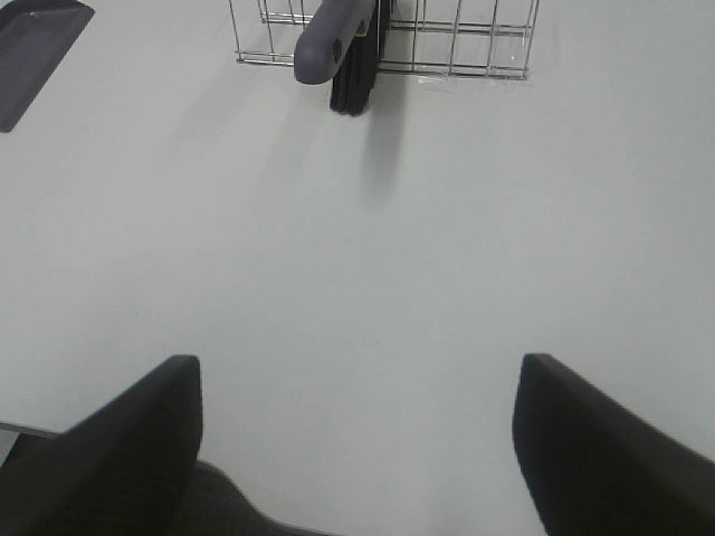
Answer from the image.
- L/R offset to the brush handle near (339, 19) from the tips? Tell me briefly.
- My estimate is 0.007 metres left.
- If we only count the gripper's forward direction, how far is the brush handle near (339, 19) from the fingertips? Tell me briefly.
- Roughly 0.314 metres ahead of the tips.
